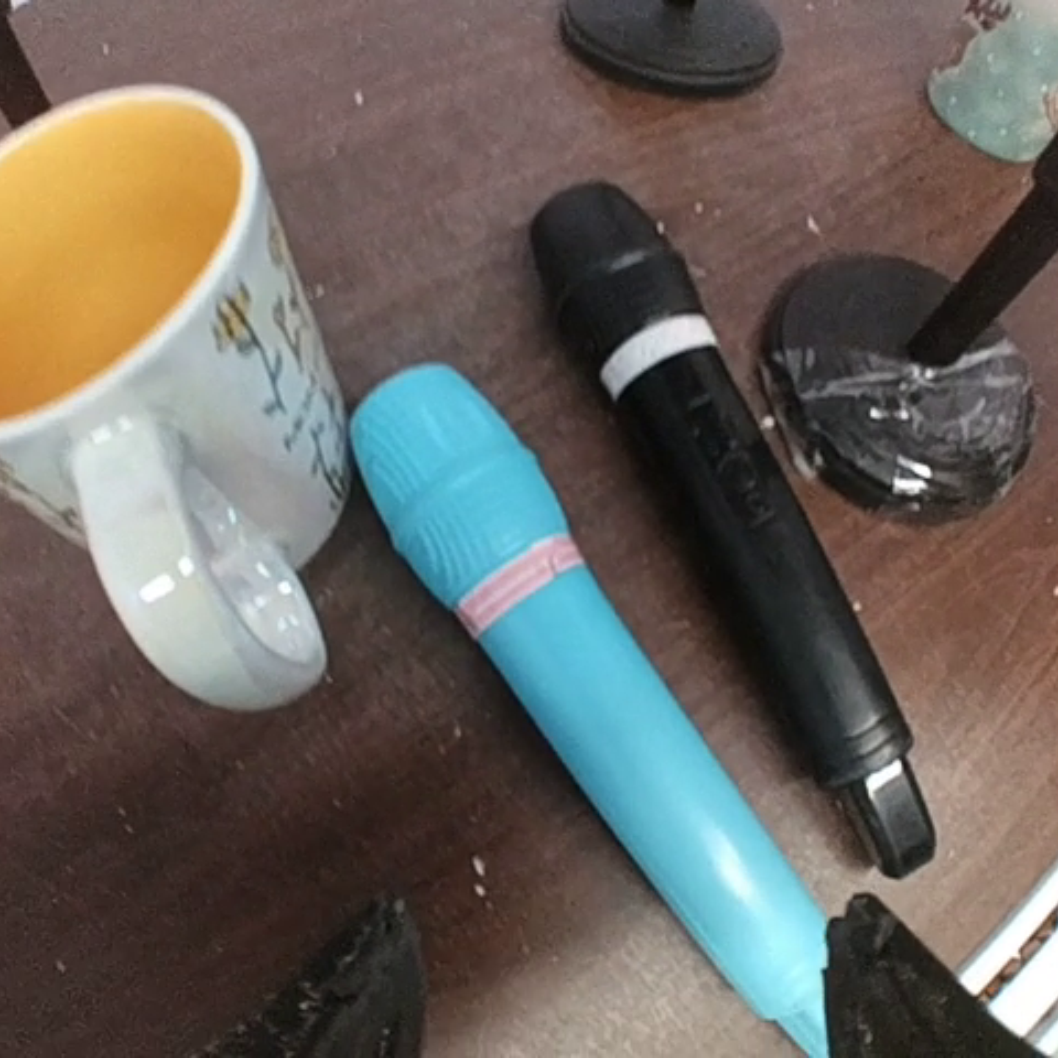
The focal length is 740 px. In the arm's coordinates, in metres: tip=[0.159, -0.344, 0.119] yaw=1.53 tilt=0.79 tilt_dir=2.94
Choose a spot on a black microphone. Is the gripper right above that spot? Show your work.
Black microphone: pixel (624, 298)
Where the gripper would land: (563, 872)
Gap right in the picture ≈ 0.010 m
Gap up in the picture ≈ 0.160 m
Picture right, in the arm's axes = (cos(yaw), sin(yaw)) = (cos(1.53), sin(1.53)) = (0.041, 0.999)
Picture up, in the arm's axes = (-sin(yaw), cos(yaw)) = (-0.999, 0.041)
Move = gap right · picture right + gap up · picture up = 0.010 · (0.041, 0.999) + 0.160 · (-0.999, 0.041) = (-0.159, 0.017) m
Goal = tip + move = (0.159, -0.344) + (-0.159, 0.017) = (0.000, -0.327) m
Length of the move = √((-0.159)² + 0.017²) = 0.160 m
Lined up (within 0.02 m)? 0.160 ≥ 0.02, so no
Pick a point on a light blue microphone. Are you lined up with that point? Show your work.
Light blue microphone: pixel (468, 505)
Where the gripper would land: (563, 872)
Gap right in the picture ≈ -0.030 m
Gap up in the picture ≈ 0.091 m
Picture right, in the arm's axes = (cos(yaw), sin(yaw)) = (cos(1.53), sin(1.53)) = (0.041, 0.999)
Picture up, in the arm's axes = (-sin(yaw), cos(yaw)) = (-0.999, 0.041)
Move = gap right · picture right + gap up · picture up = -0.030 · (0.041, 0.999) + 0.091 · (-0.999, 0.041) = (-0.092, -0.026) m
Goal = tip + move = (0.159, -0.344) + (-0.092, -0.026) = (0.067, -0.370) m
Length of the move = √((-0.092)² + (-0.026)²) = 0.096 m
Lined up (within 0.02 m)? 0.096 ≥ 0.02, so no
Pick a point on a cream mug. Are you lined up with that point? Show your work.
Cream mug: pixel (153, 391)
Where the gripper would land: (563, 872)
Gap right in the picture ≈ -0.080 m
Gap up in the picture ≈ 0.079 m
Picture right, in the arm's axes = (cos(yaw), sin(yaw)) = (cos(1.53), sin(1.53)) = (0.041, 0.999)
Picture up, in the arm's axes = (-sin(yaw), cos(yaw)) = (-0.999, 0.041)
Move = gap right · picture right + gap up · picture up = -0.080 · (0.041, 0.999) + 0.079 · (-0.999, 0.041) = (-0.082, -0.077) m
Goal = tip + move = (0.159, -0.344) + (-0.082, -0.077) = (0.077, -0.421) m
Length of the move = √((-0.082)² + (-0.077)²) = 0.112 m
Lined up (within 0.02 m)? 0.112 ≥ 0.02, so no
